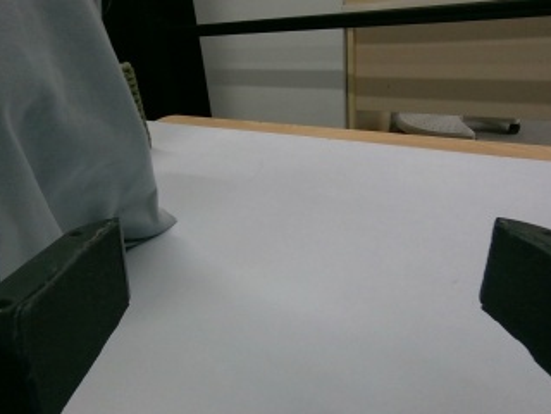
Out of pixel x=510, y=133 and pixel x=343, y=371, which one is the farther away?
pixel x=510, y=133

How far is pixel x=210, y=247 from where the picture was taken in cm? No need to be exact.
31

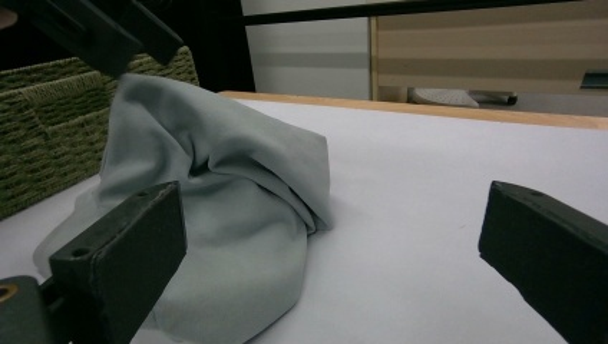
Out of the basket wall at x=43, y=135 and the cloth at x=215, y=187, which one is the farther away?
basket wall

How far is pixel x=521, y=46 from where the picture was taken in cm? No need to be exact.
115

